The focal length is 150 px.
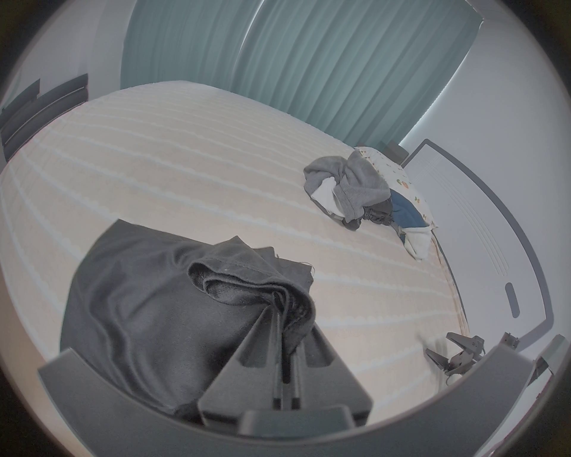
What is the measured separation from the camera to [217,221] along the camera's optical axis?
0.233 metres

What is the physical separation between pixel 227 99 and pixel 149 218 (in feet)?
2.952

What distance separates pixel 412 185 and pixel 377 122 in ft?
2.830

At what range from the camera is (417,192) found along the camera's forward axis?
69.2 centimetres

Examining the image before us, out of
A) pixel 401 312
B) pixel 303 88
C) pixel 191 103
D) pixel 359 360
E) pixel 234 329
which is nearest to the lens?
pixel 234 329

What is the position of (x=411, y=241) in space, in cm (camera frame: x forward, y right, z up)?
(43.3, 43.0, -4.4)

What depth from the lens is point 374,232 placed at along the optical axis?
418 millimetres

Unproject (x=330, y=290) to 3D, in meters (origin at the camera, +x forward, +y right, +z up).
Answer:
(0.242, 0.076, -0.105)

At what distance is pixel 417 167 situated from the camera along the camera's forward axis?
0.903 meters

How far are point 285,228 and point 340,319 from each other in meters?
0.182

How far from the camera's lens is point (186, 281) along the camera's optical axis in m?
0.145

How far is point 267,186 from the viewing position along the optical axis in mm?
335

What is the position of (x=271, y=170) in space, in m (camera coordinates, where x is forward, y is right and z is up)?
(0.381, -0.035, 0.149)

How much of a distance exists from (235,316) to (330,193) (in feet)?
1.036

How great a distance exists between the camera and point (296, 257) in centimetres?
25.4

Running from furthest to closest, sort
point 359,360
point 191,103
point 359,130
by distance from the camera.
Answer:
1. point 359,130
2. point 191,103
3. point 359,360

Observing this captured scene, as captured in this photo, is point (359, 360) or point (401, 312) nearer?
point (359, 360)

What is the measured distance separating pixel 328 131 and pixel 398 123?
713 mm

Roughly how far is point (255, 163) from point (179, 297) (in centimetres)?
33.9

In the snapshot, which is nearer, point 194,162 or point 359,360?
point 359,360

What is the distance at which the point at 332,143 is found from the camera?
33.93 inches

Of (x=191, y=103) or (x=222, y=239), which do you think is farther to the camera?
(x=191, y=103)

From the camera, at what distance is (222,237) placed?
0.724 feet
